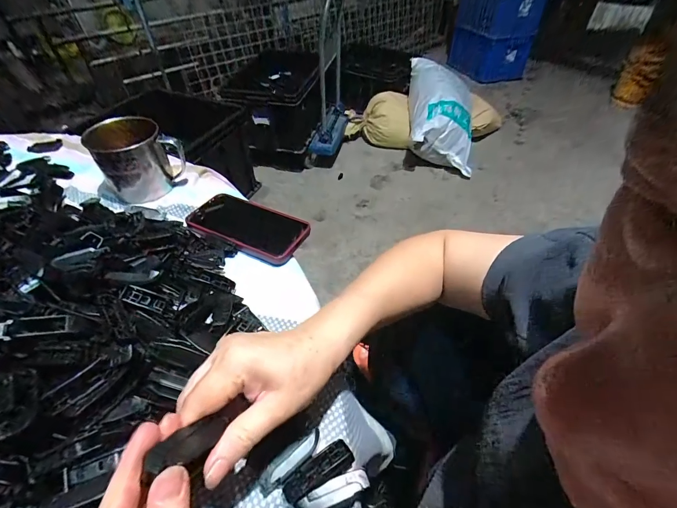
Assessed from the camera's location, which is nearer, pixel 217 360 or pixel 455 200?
pixel 217 360

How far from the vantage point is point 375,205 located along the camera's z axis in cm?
175.4

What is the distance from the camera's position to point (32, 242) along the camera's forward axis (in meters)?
0.370

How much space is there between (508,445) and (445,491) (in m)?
0.174

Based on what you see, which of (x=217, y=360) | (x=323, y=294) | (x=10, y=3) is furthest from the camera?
(x=10, y=3)

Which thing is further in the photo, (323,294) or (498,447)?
(323,294)

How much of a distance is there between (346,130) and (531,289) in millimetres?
2121

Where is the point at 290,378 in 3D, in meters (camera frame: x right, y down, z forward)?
(-0.031, 0.080, 0.218)

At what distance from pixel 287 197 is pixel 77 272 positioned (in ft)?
5.710

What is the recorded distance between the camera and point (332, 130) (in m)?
2.063

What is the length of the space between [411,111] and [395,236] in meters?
0.854

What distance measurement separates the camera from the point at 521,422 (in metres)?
0.264

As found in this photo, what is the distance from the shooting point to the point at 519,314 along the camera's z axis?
28.0cm

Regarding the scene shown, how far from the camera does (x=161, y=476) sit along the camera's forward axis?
166 millimetres

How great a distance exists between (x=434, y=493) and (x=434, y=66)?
2.269 metres

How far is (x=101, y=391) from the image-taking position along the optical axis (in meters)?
0.254

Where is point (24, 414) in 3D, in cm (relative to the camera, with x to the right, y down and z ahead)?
(-20.5, 10.4, 22.0)

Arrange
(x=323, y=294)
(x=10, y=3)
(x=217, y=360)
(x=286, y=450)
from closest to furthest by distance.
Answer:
(x=217, y=360) < (x=286, y=450) < (x=323, y=294) < (x=10, y=3)

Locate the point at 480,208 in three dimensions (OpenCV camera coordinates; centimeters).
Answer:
(74.0, -23.7, 176.1)

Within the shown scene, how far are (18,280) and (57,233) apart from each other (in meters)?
0.133

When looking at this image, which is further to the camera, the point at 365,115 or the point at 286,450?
the point at 365,115

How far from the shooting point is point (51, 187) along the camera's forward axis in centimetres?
49.3

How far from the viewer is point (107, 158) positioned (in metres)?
0.452
